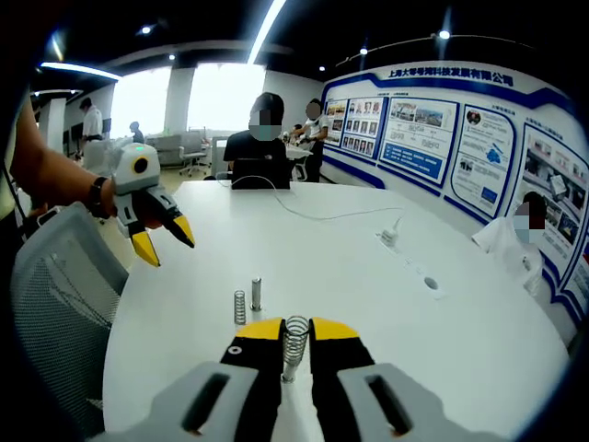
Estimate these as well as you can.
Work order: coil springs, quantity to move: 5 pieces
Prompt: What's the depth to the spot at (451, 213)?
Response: ~164.0 centimeters.

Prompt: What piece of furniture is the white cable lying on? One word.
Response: Table

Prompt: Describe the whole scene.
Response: A gripper with two fingers holds a metal coil spring over a large white table, with two small metal pieces standing nearby. Another gripper is held by a person on the left, and more people are around the room. Blue and white display panels line the wall on the right, and bright windows are at the back.

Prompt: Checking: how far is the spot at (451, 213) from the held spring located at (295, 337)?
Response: ~229.5 centimeters.

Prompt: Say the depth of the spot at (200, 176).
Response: ~339.3 centimeters.

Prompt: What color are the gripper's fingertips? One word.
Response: Yellow

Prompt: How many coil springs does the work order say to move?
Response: The work order says to move 5 pieces.

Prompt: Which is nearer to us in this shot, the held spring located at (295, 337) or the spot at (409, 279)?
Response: The held spring located at (295, 337).

